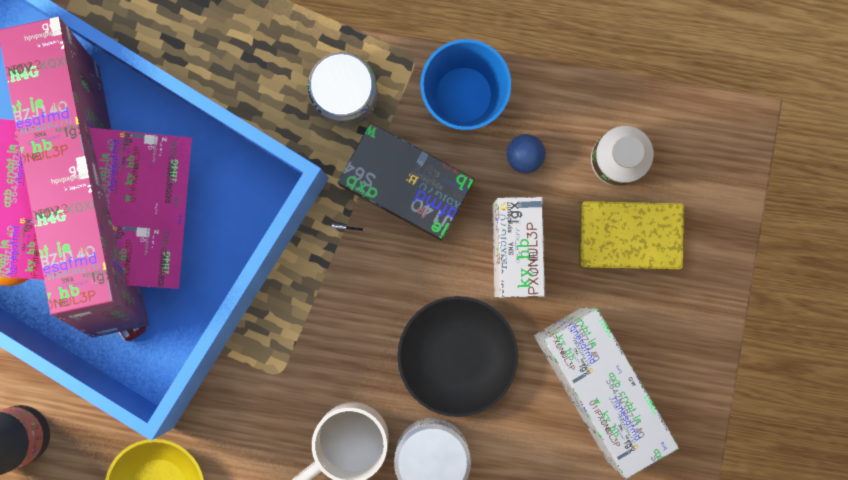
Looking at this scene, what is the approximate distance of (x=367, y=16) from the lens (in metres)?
2.955

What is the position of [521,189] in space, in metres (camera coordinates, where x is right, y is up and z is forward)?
(0.099, 0.051, 2.134)

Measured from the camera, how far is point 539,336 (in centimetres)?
204.8

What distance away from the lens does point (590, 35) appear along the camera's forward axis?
295.4 cm

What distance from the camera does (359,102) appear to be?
79.99 inches

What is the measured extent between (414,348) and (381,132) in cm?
22.5

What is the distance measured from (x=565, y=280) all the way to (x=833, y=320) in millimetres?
923

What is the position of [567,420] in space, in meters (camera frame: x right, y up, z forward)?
(0.146, -0.184, 2.129)

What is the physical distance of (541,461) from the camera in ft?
6.981

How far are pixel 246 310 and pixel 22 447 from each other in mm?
276

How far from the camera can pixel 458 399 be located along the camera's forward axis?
6.954 feet

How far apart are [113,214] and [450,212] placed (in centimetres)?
33.2

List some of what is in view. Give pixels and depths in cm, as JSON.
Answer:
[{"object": "box", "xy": [68, 177], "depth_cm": 189.1}]

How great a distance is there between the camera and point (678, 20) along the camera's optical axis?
9.694 feet

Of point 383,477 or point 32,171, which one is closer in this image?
point 32,171

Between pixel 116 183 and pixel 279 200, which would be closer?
pixel 116 183

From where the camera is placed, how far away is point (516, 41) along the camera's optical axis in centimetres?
295.4

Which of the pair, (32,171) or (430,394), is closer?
(32,171)
